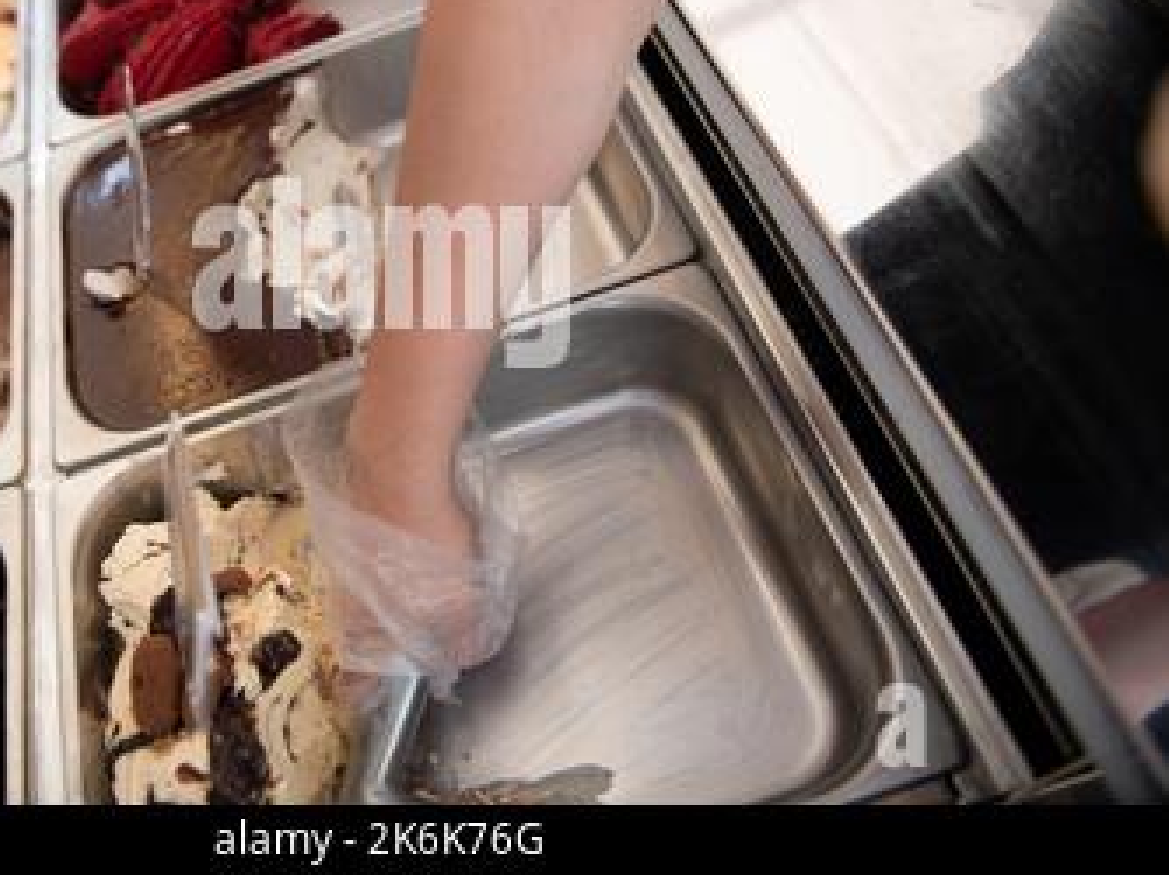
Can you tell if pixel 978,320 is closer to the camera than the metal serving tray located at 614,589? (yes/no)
Yes.
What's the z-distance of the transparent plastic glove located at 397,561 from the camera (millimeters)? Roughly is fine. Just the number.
607
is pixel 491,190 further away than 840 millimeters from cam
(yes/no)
No.
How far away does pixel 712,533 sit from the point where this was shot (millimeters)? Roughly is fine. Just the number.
708
